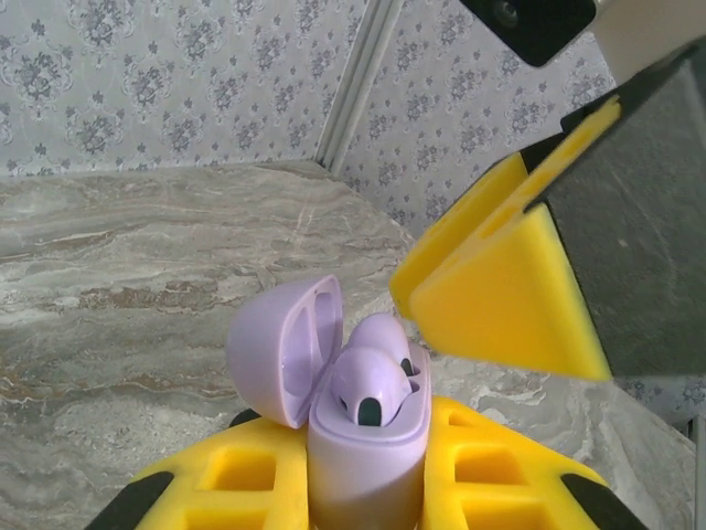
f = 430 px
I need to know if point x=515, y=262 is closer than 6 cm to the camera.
No.
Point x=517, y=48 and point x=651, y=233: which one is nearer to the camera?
Point x=651, y=233.
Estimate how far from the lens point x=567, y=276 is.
~7.8 cm.
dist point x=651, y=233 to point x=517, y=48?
~9.2 cm.
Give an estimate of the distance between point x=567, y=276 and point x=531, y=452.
~3.1 cm.
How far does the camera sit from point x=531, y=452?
~6.7 cm.
